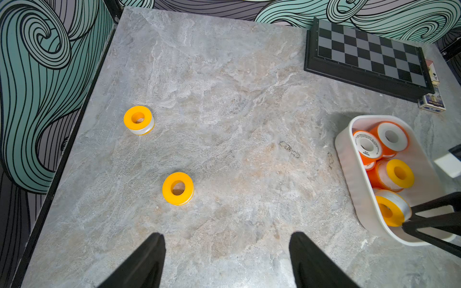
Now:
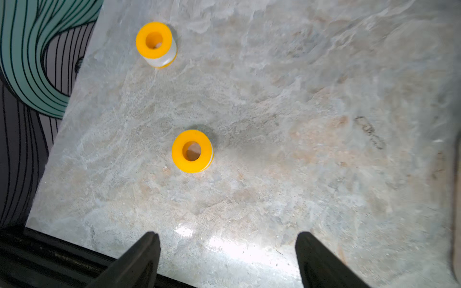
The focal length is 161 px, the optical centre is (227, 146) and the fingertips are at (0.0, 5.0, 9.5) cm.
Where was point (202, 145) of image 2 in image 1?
[185, 181]
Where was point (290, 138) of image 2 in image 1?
[244, 163]
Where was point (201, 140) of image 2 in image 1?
[184, 178]
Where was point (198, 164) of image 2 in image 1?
[185, 196]
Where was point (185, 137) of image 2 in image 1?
[171, 179]
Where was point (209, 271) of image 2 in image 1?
[208, 283]
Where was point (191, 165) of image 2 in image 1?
[179, 198]
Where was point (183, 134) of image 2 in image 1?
[169, 177]
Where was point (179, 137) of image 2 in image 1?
[167, 180]
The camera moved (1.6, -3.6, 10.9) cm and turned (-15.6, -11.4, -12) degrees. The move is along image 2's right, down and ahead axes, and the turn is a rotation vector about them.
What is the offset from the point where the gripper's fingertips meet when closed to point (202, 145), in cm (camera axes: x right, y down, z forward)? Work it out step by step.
Match in image 1: (185, 181)
Lens distortion: small, but non-square pixels can throw off triangulation
Estimated depth ~ 24.8 cm
Right of the camera = (x - centre x) * depth / focal length = (202 - 227) * 24.8 / 161 = -3.9 cm
Down from the camera = (y - centre y) * depth / focal length = (145 - 146) * 24.8 / 161 = -0.2 cm
From the fingertips = (right, down, depth) - fingertips = (-3.9, -0.2, 24.8) - (0.0, 5.0, 9.5) = (-3.9, -5.2, 15.3) cm
Between the fingers? no
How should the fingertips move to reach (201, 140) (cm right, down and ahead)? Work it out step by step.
Match in image 1: (184, 178)
Lens distortion: small
With the camera's turn undone = (184, 178) rotated by (15.6, 11.4, 12) degrees = (216, 128)
Disparity in x = 216 - 201 = 15 px
Pixels from centre = 216 - 227 = -11 px
Depth = (focal length * move right - pixels from centre * move ahead) / disparity = (161 * 1.6 - (-11) * 10.9) / 15 = (257.6 - (-119.9)) / 15 = 377.5 / 15 = 25.2 cm
Right of the camera = (x - centre x) * depth / focal length = (201 - 227) * 25.2 / 161 = -4.1 cm
Down from the camera = (y - centre y) * depth / focal length = (140 - 146) * 25.2 / 161 = -0.9 cm
From the fingertips = (right, down, depth) - fingertips = (-4.1, -0.9, 25.2) - (0.0, 5.0, 9.5) = (-4.1, -5.9, 15.7) cm
Between the fingers? no
